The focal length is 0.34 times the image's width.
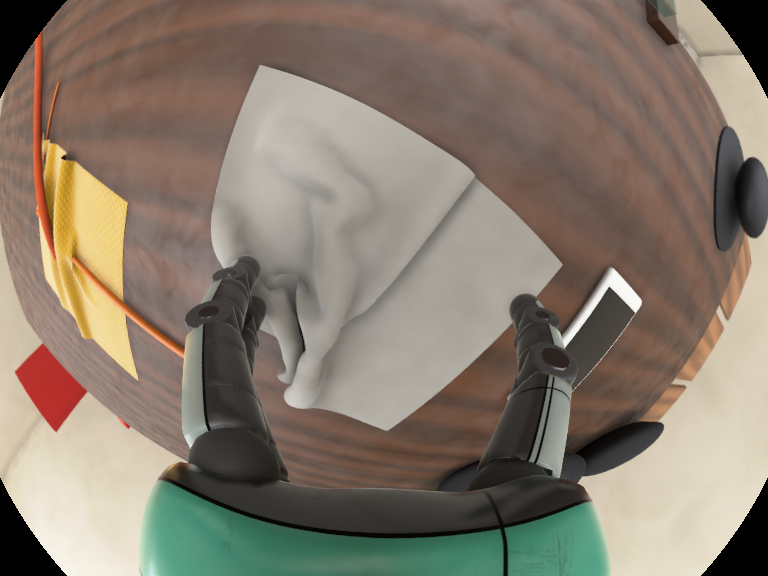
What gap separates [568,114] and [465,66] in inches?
2.86

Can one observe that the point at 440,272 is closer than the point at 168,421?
Yes

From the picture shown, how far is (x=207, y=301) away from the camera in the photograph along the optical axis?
0.245 feet

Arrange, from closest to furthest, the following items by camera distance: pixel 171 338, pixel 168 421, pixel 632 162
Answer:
pixel 632 162
pixel 171 338
pixel 168 421

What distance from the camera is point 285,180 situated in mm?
133

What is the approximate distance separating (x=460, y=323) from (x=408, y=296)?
1.71 inches

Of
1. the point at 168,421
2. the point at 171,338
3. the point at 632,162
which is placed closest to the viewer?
the point at 632,162

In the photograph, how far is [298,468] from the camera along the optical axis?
29.7 centimetres

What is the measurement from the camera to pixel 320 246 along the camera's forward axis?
0.417 feet

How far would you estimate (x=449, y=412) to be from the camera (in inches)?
8.73

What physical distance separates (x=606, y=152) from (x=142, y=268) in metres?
0.383

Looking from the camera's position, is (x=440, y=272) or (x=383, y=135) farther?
(x=440, y=272)

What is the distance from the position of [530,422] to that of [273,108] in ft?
0.592

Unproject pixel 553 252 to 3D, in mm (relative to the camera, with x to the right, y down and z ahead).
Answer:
(116, -24, 149)

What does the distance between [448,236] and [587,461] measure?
43.8 centimetres

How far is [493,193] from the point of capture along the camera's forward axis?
0.440 ft

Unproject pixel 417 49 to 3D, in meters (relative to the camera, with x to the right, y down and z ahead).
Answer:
(0.018, -0.131, 0.098)

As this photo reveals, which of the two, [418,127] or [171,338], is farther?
[171,338]

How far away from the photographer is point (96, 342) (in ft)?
0.714

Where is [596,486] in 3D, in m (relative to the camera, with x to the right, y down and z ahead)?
(1.253, 1.170, 0.817)

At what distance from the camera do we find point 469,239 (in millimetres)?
148

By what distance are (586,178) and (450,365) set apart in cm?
17.2

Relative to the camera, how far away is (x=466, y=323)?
0.572 feet
